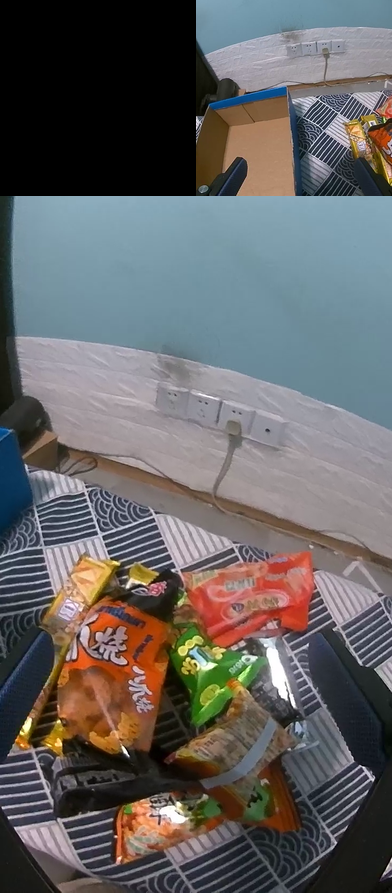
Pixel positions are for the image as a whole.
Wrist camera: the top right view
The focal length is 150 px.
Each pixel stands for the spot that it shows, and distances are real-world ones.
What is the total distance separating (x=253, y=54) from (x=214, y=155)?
0.637 meters

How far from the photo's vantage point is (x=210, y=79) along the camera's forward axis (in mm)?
808

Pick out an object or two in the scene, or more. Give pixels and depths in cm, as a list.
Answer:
- blue cardboard box [258,152]: 34.7 cm

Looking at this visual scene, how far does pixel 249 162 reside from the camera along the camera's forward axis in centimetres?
33.1

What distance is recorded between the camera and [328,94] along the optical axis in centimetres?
94.1

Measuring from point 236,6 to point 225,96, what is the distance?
509mm

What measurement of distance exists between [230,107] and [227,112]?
3.0 cm

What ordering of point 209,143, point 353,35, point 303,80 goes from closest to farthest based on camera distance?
point 209,143, point 353,35, point 303,80

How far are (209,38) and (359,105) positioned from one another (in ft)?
2.710

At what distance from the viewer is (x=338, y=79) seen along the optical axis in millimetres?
970

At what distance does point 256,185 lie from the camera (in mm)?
289

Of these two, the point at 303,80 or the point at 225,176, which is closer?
the point at 225,176

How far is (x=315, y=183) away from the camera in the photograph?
263mm

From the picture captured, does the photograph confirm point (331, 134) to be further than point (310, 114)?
No

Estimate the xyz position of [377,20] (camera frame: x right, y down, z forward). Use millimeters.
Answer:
(461, -462, 647)

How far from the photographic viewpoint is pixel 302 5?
0.621 metres

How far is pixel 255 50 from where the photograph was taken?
0.790m

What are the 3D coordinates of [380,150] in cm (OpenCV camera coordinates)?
(18.6, 10.7, 26.0)
